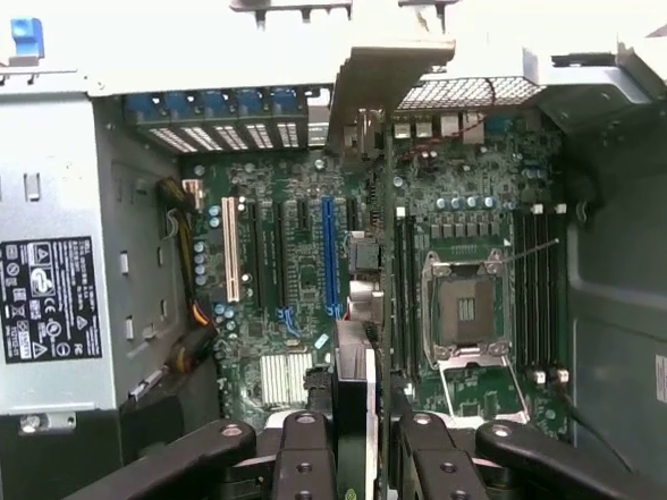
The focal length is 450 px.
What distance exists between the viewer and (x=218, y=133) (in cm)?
29.8

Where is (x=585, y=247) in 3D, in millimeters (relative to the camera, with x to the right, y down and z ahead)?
(210, -2, 371)

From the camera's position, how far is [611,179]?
1.089ft

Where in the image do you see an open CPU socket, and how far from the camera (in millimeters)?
(466, 311), 386 millimeters

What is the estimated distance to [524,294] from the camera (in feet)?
1.271

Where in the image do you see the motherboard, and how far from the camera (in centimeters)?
[297, 306], 37.9 centimeters

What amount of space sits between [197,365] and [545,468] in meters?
0.272

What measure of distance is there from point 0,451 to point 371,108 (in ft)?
0.853

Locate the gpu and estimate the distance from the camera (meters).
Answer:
(359, 374), 0.122 meters

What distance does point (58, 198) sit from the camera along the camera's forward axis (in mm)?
228

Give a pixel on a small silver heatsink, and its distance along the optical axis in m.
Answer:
(283,376), 0.377 m

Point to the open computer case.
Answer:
(35,204)

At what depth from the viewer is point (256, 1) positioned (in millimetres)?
382

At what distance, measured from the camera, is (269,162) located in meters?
0.374

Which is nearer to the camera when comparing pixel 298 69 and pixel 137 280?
pixel 298 69

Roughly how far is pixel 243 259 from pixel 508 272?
0.228 meters

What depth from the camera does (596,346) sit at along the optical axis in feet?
1.175

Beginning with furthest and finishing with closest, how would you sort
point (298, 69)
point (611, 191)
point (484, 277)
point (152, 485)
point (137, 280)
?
1. point (484, 277)
2. point (611, 191)
3. point (137, 280)
4. point (298, 69)
5. point (152, 485)

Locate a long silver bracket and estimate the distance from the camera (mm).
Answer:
(378,85), 115 mm

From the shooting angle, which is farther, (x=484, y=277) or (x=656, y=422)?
(x=484, y=277)

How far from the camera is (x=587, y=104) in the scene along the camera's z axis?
0.292 meters

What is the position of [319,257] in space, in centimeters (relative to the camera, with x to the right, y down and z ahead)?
(-1.2, 0.7, 37.9)

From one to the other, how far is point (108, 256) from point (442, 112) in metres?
0.262
